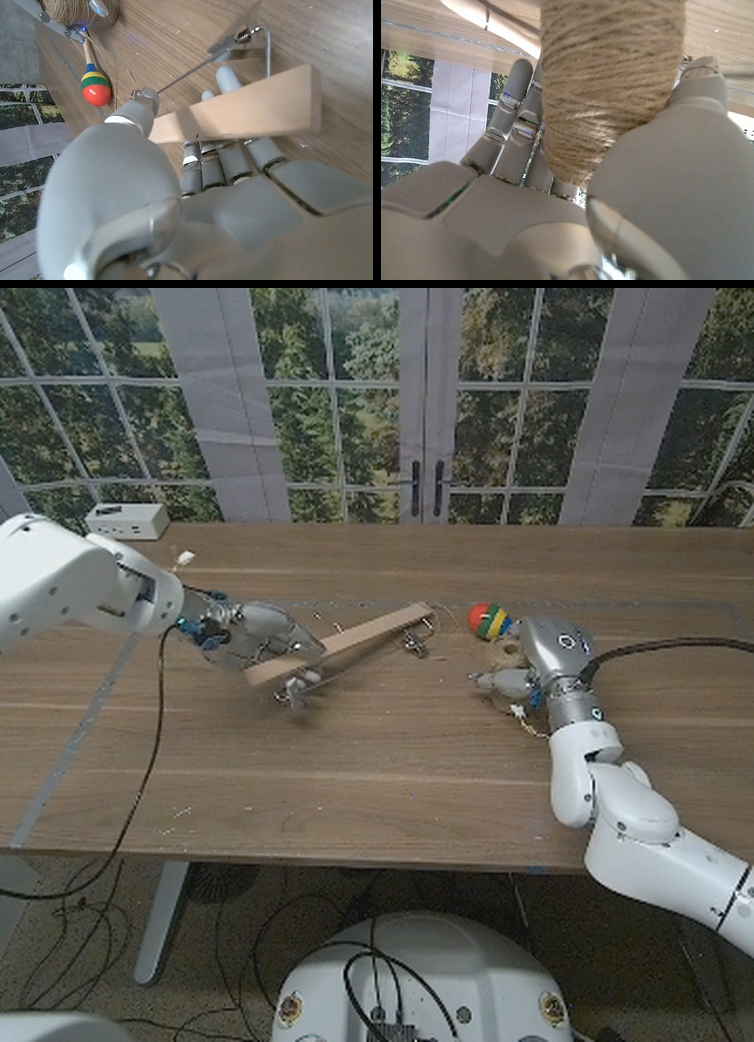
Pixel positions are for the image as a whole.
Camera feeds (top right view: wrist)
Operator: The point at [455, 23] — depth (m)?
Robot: 0.218
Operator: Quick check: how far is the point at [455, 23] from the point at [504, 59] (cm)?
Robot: 13.4
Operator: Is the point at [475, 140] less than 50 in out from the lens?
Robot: Yep
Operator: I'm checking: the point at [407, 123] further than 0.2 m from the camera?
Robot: Yep
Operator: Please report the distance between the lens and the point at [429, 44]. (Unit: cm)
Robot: 33.0
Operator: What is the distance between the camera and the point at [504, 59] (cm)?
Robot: 35.1
